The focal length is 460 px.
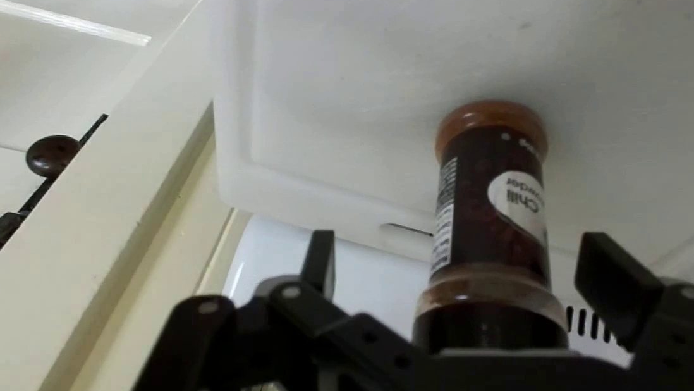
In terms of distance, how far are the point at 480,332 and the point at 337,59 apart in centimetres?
12.8

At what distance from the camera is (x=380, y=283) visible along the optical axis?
348 millimetres

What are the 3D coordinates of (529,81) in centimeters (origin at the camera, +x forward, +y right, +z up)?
(18.9, 7.5, 4.7)

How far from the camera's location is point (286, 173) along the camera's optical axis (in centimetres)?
27.3

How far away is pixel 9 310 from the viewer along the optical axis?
0.362 metres

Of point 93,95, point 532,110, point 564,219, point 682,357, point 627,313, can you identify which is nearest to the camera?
point 682,357

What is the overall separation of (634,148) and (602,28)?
0.220ft

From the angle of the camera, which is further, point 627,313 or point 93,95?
point 93,95

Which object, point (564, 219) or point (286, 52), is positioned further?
point (564, 219)

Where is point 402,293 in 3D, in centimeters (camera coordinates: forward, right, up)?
(34.6, 4.2, -7.4)

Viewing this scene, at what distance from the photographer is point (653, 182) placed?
0.218 m

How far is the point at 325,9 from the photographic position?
7.30 inches

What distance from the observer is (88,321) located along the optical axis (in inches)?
14.66

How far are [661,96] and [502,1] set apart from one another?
78 millimetres

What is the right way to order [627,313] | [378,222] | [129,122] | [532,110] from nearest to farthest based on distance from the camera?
[627,313]
[532,110]
[378,222]
[129,122]

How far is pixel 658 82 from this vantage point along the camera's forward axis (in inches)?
6.97

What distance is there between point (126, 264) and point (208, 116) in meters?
0.187

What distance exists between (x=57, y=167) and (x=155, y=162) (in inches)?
5.17

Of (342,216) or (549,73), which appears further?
(342,216)

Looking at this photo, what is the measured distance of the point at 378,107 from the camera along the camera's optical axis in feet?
0.714

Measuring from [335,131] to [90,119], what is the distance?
0.521 m

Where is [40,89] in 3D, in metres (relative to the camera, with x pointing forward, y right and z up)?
(0.652, -0.415, 0.144)

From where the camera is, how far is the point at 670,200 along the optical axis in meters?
0.225
